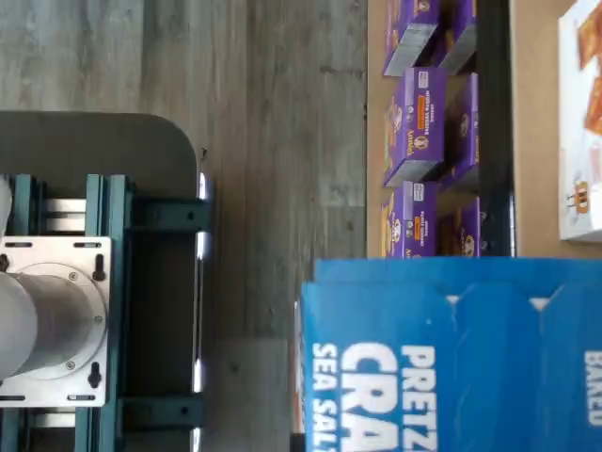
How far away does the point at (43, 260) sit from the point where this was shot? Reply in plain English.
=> Around 638 millimetres.
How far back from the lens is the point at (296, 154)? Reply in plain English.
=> Roughly 1081 millimetres from the viewpoint.
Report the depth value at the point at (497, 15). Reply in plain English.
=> Around 386 millimetres.
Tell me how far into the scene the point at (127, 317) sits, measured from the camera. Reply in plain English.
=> Estimated at 677 millimetres.
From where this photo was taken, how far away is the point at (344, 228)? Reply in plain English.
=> Roughly 1066 millimetres.
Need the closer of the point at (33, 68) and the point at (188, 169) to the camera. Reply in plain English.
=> The point at (188, 169), I think.
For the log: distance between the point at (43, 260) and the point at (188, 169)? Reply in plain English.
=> About 202 millimetres.
